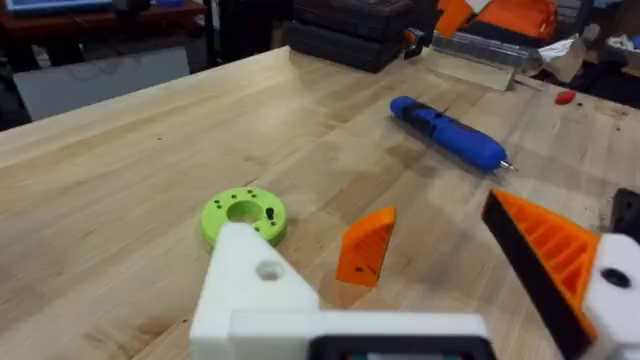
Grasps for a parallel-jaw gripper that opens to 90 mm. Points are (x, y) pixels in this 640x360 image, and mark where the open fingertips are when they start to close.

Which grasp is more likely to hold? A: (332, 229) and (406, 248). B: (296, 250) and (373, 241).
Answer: A

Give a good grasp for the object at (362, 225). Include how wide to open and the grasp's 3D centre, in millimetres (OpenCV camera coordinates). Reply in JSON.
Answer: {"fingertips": [[346, 220], [388, 255]], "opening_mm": 50, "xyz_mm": [43, 46, 315]}

